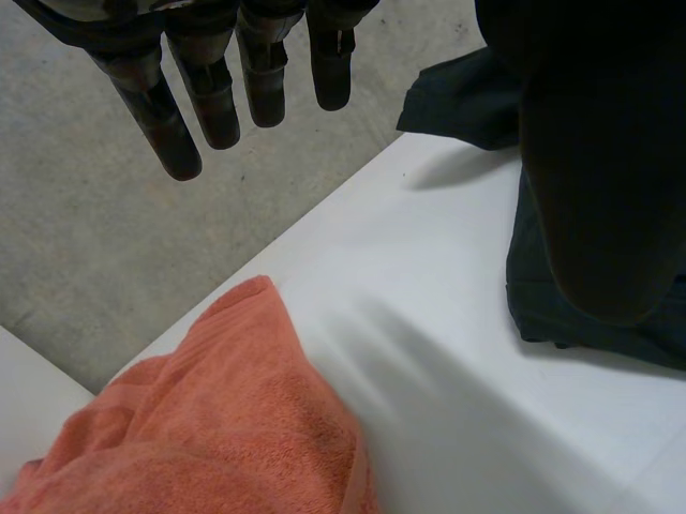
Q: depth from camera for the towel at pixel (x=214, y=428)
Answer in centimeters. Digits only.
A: 31
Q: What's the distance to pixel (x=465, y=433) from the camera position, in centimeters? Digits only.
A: 20
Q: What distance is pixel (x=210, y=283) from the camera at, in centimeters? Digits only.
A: 62
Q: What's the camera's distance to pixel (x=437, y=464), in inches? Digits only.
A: 8
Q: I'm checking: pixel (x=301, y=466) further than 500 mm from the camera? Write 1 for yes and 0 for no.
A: 0
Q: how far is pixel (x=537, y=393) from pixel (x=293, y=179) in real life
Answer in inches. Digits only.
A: 20
